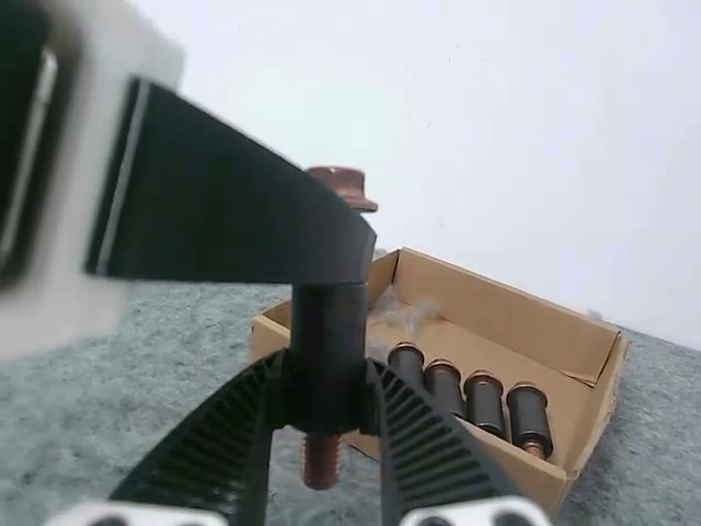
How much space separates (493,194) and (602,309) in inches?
5.65

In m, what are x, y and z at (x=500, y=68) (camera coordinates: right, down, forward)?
(0.119, -0.166, 0.422)

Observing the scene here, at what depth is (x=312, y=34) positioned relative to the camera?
484mm

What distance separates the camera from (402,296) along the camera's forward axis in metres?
0.420

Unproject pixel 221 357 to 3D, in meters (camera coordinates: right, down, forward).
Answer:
(-0.086, 0.058, 0.306)

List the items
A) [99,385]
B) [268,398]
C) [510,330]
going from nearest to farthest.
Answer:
[268,398], [99,385], [510,330]

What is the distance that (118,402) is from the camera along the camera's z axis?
9.97 inches

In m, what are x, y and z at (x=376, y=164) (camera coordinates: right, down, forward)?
(0.016, -0.100, 0.499)

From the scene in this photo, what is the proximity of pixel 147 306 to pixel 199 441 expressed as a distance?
27.6 cm

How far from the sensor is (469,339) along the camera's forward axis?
38.1cm

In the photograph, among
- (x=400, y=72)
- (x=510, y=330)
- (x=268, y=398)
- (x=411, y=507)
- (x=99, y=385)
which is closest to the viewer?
(x=411, y=507)

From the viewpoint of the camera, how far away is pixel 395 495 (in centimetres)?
8.4

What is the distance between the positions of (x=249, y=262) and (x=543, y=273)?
43.7 centimetres

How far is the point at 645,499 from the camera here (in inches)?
9.23

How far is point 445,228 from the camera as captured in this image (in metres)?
0.489

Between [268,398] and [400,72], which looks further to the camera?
[400,72]

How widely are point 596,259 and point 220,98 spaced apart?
0.424m

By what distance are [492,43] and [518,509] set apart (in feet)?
1.369

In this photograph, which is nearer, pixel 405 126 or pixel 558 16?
pixel 558 16

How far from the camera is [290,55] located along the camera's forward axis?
501mm

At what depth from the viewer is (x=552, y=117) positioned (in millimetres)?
417

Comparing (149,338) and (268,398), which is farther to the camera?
(149,338)
